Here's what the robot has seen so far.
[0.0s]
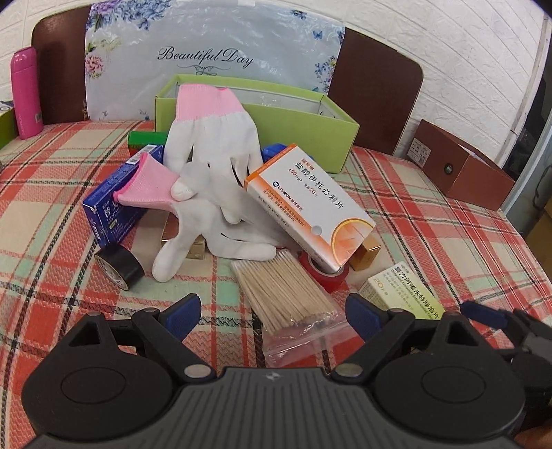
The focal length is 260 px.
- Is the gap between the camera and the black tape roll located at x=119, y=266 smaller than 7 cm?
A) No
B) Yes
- A
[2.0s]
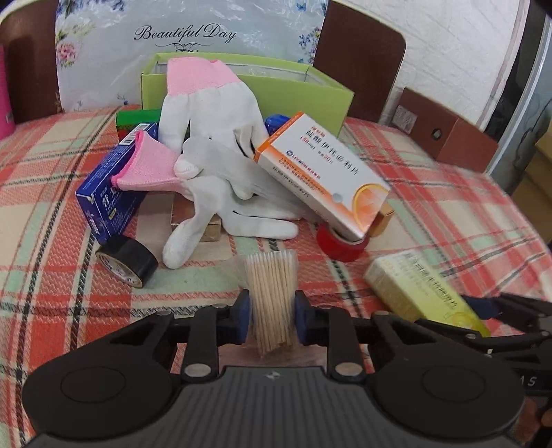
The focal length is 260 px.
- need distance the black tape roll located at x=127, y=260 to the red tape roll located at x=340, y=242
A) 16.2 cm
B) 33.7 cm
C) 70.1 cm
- A
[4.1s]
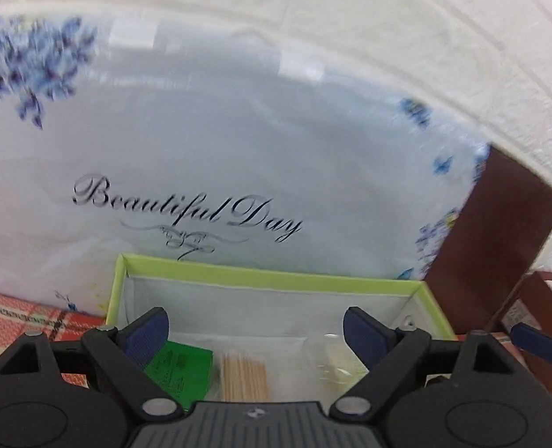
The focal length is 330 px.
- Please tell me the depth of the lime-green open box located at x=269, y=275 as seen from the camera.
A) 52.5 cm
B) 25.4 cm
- B
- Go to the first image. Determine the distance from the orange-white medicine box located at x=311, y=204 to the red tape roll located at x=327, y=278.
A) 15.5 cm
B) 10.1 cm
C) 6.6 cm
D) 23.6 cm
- C
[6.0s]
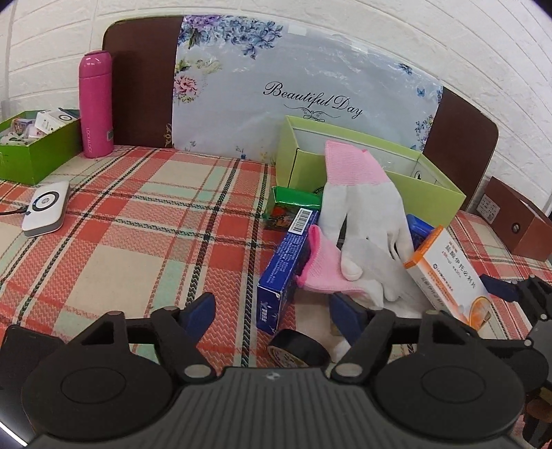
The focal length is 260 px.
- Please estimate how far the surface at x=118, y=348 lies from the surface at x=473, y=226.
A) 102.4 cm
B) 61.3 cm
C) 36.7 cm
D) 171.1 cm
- B
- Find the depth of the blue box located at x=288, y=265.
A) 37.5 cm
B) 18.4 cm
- B
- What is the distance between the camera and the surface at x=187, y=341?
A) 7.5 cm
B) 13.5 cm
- A
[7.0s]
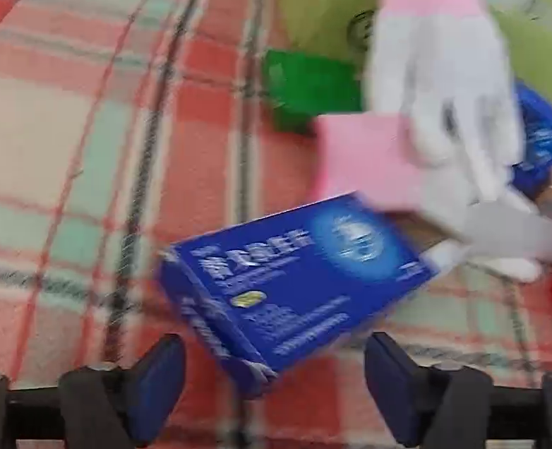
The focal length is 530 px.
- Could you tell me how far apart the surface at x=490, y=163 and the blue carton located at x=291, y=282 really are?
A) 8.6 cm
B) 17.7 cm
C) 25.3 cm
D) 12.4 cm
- B
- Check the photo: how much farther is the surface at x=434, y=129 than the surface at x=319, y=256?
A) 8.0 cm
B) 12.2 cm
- A
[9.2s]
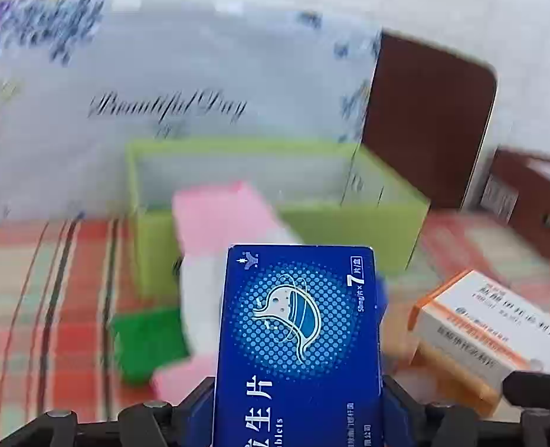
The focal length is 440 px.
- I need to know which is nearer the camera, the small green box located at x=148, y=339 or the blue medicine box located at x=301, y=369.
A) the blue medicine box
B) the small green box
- A
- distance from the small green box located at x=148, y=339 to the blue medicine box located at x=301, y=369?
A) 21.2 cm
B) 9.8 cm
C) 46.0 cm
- A
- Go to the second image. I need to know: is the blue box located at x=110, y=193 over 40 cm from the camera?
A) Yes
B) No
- B
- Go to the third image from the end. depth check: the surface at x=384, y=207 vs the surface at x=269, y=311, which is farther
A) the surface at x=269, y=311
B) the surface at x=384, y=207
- B
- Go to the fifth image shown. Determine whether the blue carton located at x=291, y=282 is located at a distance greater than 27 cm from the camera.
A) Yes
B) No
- B
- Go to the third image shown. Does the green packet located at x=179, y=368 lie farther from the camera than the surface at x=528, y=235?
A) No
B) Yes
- A
